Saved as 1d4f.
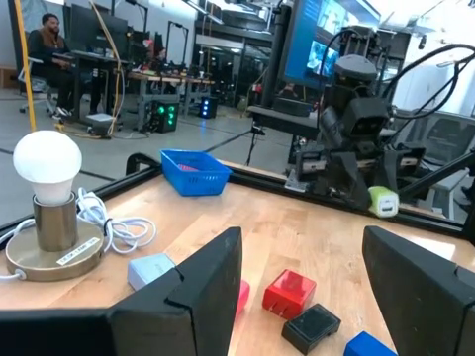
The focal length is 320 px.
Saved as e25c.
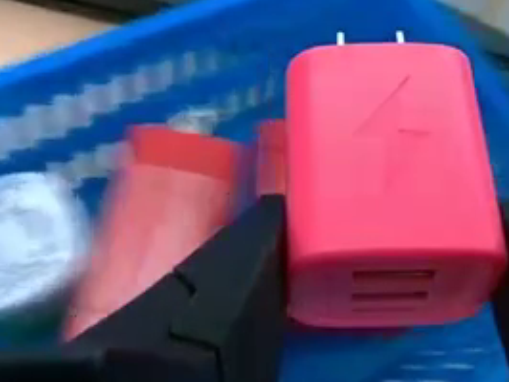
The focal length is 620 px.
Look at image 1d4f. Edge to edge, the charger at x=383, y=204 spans 3 centimeters.
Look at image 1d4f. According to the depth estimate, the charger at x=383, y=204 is 38 centimeters from the camera.
